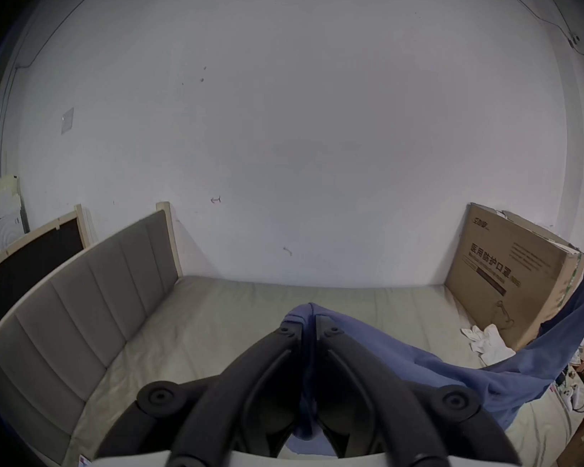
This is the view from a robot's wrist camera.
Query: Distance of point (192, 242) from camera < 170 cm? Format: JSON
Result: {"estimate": true}
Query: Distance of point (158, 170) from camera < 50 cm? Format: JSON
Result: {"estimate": false}
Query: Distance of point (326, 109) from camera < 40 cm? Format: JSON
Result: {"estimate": false}
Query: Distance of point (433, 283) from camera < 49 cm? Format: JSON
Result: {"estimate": false}
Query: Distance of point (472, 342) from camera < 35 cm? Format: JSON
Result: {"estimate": false}
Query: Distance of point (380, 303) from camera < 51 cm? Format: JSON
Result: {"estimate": false}
